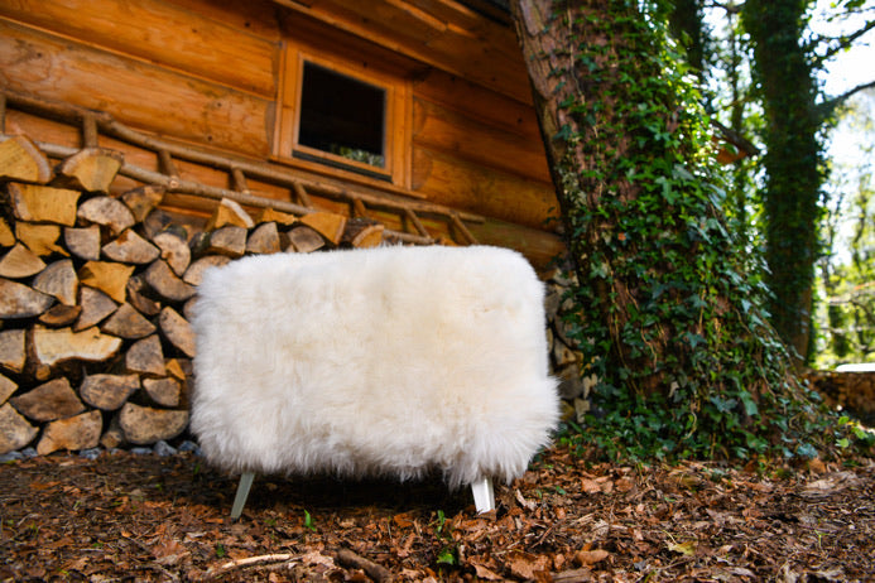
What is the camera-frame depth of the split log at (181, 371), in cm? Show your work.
Opposite edges: (165, 367), (193, 367)
Actual size across the view ≈ 14.7 cm
Apparent size = 193 - 165 = 28 px
Focal length ≈ 480 px
Depth = focal length * actual size / apparent size = 480 * 14.7 / 28 = 252.0 cm
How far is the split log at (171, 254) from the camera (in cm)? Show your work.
Opposite edges: (154, 236), (184, 272)
Actual size across the view ≈ 25.5 cm
Apparent size = sqrt((184 - 154)^2 + (272 - 236)^2) = 47 px
Depth = focal length * actual size / apparent size = 480 * 25.5 / 47 = 260.4 cm
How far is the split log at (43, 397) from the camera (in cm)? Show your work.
Opposite edges: (20, 413), (72, 388)
Actual size across the view ≈ 27.2 cm
Apparent size = sqrt((72 - 20)^2 + (413 - 388)^2) = 58 px
Depth = focal length * actual size / apparent size = 480 * 27.2 / 58 = 225.1 cm
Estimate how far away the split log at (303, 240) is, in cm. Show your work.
Opposite edges: (288, 239), (324, 239)
Actual size across the view ≈ 21.3 cm
Apparent size = 324 - 288 = 36 px
Depth = focal length * actual size / apparent size = 480 * 21.3 / 36 = 284.0 cm
